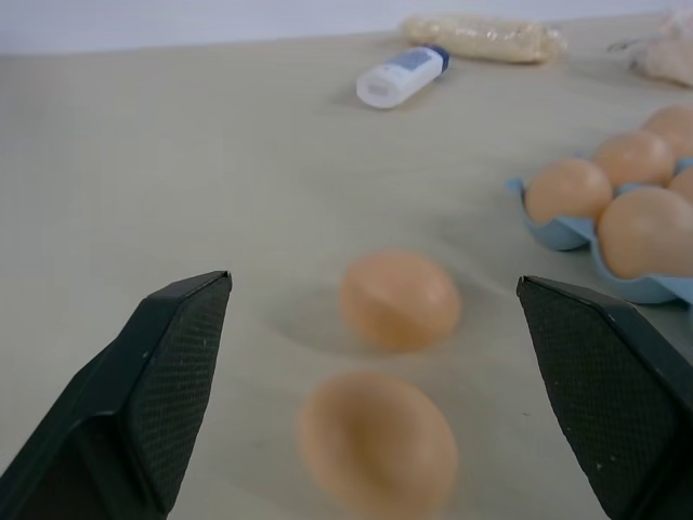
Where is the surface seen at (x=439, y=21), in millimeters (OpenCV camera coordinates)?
(117, -294, 517)

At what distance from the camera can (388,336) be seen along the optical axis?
0.16 m

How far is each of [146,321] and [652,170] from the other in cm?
23.3

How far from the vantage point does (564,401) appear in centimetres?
8.1

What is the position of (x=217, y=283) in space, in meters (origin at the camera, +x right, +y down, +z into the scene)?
(-0.028, 0.005, 0.094)

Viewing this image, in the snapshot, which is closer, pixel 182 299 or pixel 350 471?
pixel 182 299

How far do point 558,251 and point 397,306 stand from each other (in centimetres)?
12.8

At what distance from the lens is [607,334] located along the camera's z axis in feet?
0.23

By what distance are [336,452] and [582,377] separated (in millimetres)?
66

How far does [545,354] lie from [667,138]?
197mm

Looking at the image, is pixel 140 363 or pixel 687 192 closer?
pixel 140 363

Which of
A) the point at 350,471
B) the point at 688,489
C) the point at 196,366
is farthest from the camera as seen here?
the point at 350,471

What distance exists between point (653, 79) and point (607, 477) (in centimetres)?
55.1

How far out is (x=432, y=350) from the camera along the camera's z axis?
0.553ft

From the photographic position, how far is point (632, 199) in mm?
191

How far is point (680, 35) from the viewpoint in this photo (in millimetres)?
401

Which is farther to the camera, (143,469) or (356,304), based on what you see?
(356,304)

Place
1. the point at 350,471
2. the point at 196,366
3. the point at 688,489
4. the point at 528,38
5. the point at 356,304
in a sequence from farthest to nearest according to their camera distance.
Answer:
the point at 528,38 > the point at 356,304 > the point at 350,471 > the point at 196,366 > the point at 688,489

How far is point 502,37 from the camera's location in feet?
1.56

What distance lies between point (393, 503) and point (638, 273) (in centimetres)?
15.4

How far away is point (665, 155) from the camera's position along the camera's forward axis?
205mm

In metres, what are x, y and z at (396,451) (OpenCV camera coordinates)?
(0.014, 0.050, 0.110)

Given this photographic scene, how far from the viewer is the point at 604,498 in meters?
0.07
